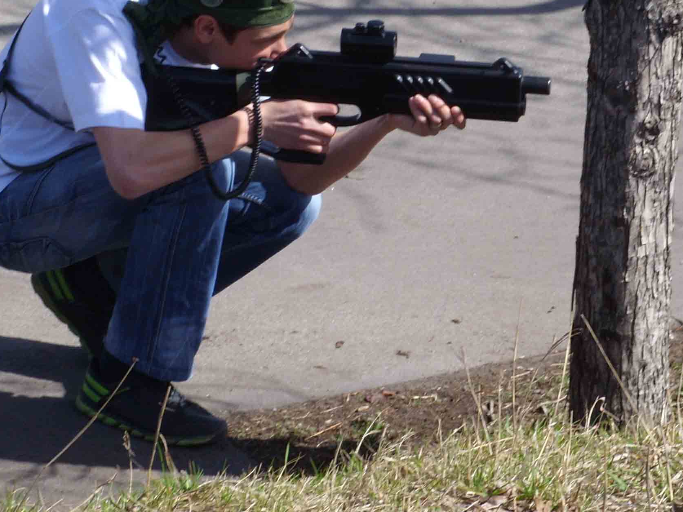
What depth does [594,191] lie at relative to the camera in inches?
275

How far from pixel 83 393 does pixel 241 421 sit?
1.40 ft

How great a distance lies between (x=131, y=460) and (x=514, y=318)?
1838 millimetres

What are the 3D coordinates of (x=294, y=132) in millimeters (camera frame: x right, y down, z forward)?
(-113, -296, 7116)

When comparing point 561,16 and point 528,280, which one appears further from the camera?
point 561,16

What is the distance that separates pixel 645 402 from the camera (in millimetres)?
7294

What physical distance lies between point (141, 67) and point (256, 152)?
1.12 feet

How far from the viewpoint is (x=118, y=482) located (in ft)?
23.6

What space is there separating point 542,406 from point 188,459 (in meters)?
0.99

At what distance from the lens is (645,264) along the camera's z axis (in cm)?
702

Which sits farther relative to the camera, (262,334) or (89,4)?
(262,334)

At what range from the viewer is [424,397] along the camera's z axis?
26.6ft

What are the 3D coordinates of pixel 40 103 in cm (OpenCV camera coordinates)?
(-76, -39, 757)

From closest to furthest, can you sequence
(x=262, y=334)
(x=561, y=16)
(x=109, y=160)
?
1. (x=109, y=160)
2. (x=262, y=334)
3. (x=561, y=16)

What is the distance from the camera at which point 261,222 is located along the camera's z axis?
8.15 metres

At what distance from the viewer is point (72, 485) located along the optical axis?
23.4 feet

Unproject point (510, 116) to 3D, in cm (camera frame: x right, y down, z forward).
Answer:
(39, -33, 694)

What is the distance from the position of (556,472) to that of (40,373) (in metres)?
1.94

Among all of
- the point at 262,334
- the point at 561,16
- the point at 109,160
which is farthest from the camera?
the point at 561,16

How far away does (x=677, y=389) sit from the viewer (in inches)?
316

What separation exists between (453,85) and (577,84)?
545 cm

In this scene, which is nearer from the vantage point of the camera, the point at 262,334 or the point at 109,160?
the point at 109,160

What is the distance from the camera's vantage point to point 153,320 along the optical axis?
743 cm
